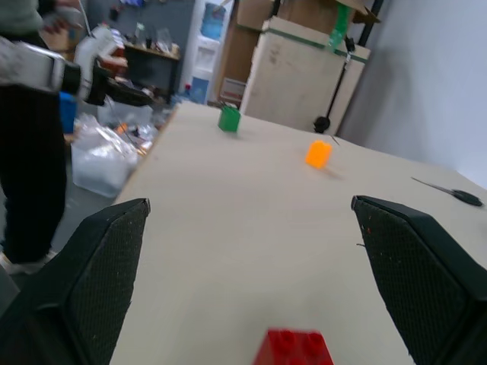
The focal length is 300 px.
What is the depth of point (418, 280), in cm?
7.0
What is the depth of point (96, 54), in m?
0.462
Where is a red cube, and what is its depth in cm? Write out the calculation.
Position in the image: (293, 347)
Opposite edges: (260, 346), (326, 346)
Size in the image = 326 - 260 = 66 px
Real size ≈ 3.4 cm
Distance = focal length · real size / size in the image = 300 · 3.4 / 66 = 15.5 cm
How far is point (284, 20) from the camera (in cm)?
120.5
